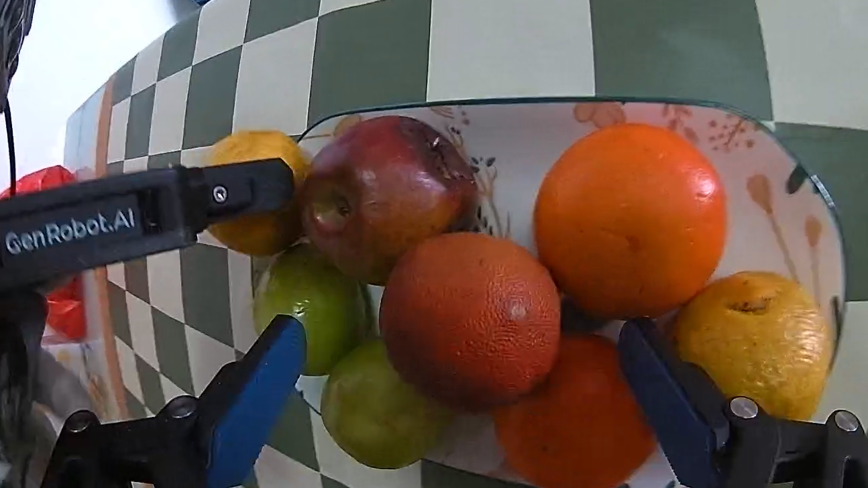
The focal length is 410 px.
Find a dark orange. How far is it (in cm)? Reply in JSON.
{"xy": [469, 320], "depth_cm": 9.7}
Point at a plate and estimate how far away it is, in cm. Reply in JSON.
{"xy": [791, 159], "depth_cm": 10.6}
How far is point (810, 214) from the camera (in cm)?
10.6
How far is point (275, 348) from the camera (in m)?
0.095
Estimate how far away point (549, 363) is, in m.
0.106
